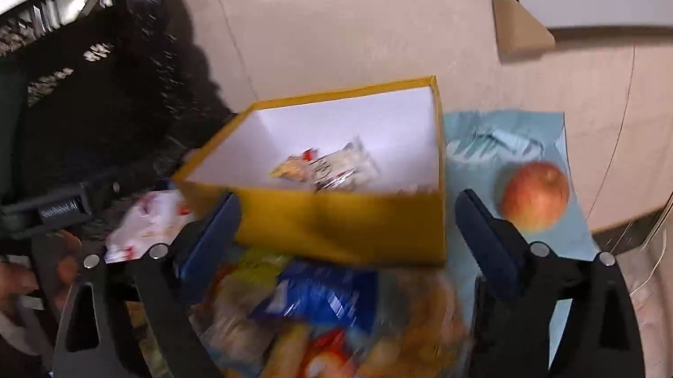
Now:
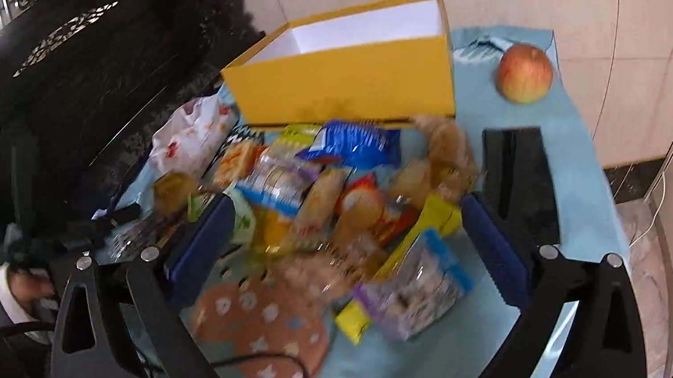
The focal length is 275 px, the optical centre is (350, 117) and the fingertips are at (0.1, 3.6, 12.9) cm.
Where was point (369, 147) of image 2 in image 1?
[337, 311]
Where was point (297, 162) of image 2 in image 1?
[255, 321]
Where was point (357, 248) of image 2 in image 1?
out of view
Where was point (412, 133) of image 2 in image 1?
[390, 287]
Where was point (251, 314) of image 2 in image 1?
out of view
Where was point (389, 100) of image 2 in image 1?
[364, 248]
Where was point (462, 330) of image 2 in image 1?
out of view
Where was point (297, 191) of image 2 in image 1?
[257, 355]
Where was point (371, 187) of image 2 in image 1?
[339, 356]
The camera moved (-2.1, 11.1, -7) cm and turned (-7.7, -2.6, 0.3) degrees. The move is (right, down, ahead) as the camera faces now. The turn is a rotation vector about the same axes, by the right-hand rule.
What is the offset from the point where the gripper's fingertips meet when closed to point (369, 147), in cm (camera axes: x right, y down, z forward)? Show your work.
Match in image 1: (337, 311)
Lens distortion: too large to triangulate
Depth by eye: about 29.1 cm
Right of the camera = (x - centre x) * depth / focal length = (369 - 350) * 29.1 / 275 = 2.0 cm
Down from the camera = (y - centre y) * depth / focal length = (147 - 117) * 29.1 / 275 = 3.2 cm
Offset = (right, down, depth) - fingertips = (2.0, 3.2, 29.1) - (0.1, 3.6, 12.9) = (1.9, -0.4, 16.2) cm
Between the fingers? no
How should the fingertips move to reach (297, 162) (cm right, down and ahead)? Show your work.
Match in image 1: (255, 321)
Lens distortion: too large to triangulate
Depth by eye: about 31.8 cm
Right of the camera: about -6.2 cm
Down from the camera: about 5.4 cm
Offset = (right, down, depth) - fingertips = (-6.2, 5.4, 31.8) - (0.1, 3.6, 12.9) = (-6.3, 1.8, 18.9) cm
Between the fingers? no
